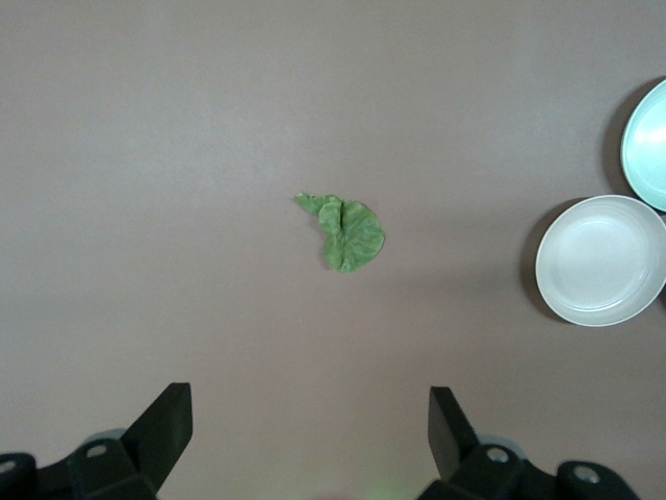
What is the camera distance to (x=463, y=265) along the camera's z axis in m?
0.622

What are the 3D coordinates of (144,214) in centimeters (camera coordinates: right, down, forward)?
(-29.7, -6.2, 62.1)

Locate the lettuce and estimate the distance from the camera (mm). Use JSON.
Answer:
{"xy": [349, 232], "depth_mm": 611}

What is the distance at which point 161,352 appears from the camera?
0.662 meters

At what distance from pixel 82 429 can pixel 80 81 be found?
570mm

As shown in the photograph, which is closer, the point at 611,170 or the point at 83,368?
the point at 611,170

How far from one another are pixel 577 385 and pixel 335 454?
1.365ft

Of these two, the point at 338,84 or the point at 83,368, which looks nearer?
the point at 338,84

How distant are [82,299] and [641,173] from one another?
875mm

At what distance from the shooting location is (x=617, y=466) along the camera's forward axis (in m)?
0.676

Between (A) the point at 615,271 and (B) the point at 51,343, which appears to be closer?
(A) the point at 615,271

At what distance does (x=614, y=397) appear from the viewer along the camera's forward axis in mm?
654

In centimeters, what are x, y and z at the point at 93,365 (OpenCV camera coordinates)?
(-40.7, 18.5, 66.9)

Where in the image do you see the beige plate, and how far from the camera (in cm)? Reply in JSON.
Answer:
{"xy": [600, 260], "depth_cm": 60.7}

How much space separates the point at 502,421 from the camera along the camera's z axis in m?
0.667

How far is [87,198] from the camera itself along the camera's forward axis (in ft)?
2.029

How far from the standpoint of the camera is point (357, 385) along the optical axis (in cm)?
66.3

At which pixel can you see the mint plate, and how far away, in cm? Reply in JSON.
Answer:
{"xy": [650, 146], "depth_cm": 57.4}

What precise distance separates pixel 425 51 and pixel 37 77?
565mm

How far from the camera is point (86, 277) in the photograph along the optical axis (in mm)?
642
